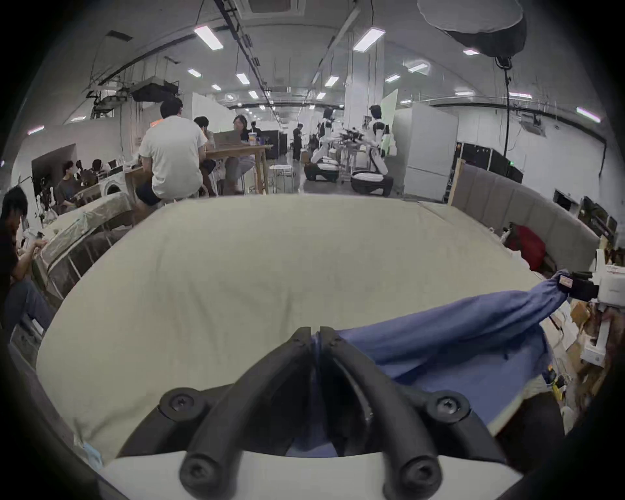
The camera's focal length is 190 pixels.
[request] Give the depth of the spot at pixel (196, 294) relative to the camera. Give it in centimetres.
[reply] 34.4 centimetres.
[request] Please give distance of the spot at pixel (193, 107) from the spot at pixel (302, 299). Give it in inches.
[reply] 284.4 inches.
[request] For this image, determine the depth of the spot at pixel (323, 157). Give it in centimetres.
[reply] 357.3 centimetres.
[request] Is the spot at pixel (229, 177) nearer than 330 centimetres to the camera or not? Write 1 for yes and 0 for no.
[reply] 1
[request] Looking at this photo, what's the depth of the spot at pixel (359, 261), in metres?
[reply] 0.483 metres.
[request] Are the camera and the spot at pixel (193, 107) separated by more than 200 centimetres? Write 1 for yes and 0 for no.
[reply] 1
